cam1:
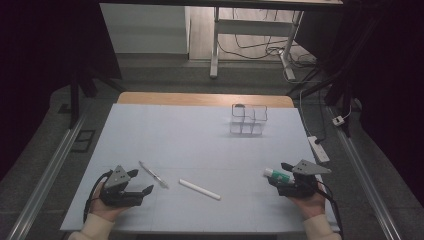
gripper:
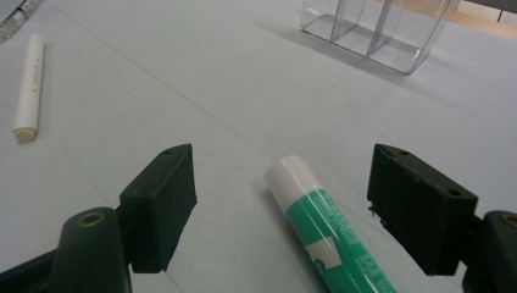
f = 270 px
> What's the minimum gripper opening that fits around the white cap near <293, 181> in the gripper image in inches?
1.0
